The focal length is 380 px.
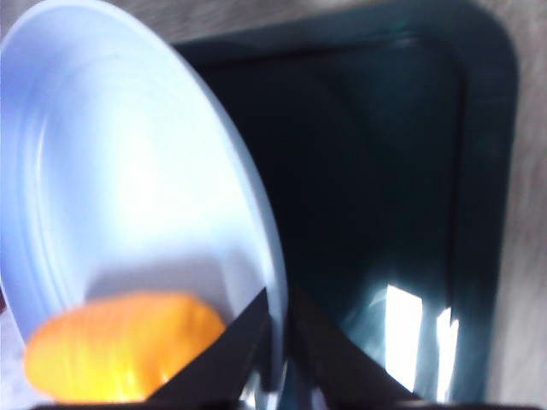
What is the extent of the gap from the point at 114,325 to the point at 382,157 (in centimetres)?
11.6

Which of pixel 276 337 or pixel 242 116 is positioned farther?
pixel 242 116

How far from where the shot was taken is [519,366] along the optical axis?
0.382ft

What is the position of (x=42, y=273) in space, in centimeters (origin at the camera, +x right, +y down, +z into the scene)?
(-13.2, 3.9, 21.5)

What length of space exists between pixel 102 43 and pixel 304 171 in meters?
0.094

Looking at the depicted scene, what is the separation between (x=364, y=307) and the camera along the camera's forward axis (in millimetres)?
138

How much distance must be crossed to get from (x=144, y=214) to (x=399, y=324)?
0.117 metres

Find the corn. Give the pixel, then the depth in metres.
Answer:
[120,350], 0.137 metres

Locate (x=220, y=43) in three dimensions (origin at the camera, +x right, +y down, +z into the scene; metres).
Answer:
(-0.023, -0.062, 0.148)

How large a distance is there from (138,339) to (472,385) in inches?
4.45

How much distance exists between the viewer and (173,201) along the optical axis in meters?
0.164

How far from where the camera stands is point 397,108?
0.119 m

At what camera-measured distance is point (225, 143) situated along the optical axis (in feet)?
0.325

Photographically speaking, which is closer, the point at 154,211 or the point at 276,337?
the point at 276,337

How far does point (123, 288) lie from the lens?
0.622 feet

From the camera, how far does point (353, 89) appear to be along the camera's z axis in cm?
12.5

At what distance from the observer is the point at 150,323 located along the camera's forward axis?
0.140 m

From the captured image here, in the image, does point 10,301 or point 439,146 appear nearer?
point 439,146
